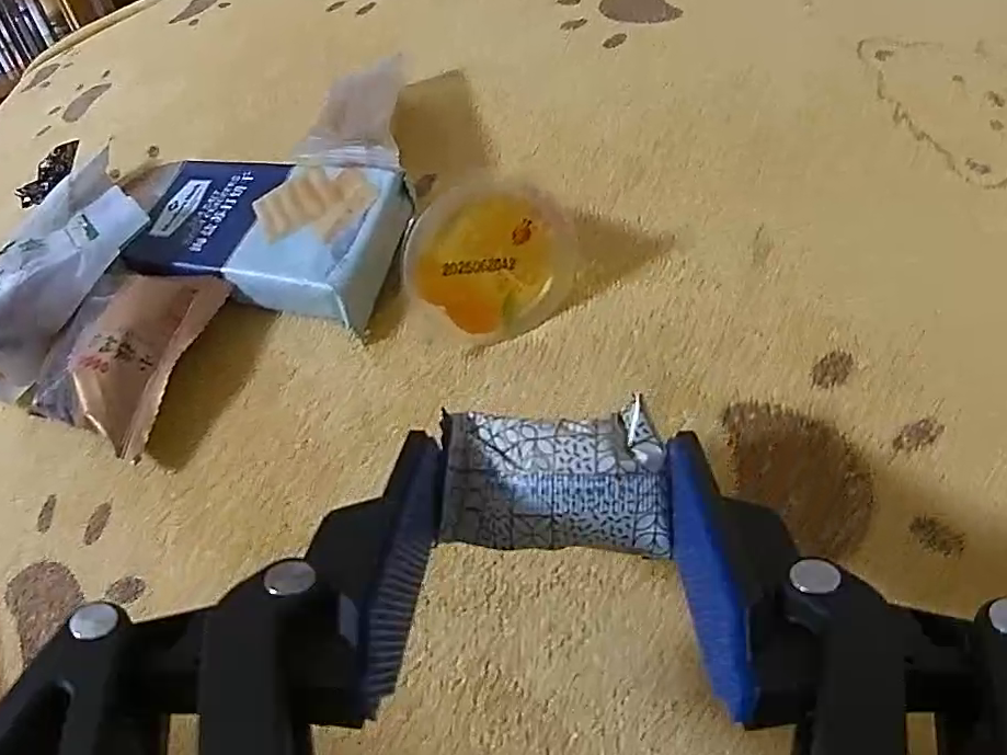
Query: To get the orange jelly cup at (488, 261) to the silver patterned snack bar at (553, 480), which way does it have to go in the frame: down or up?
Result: Down
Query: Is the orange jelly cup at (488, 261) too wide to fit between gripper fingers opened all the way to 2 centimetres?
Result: Yes
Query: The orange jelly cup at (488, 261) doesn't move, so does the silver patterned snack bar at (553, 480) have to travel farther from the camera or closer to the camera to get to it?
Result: Farther
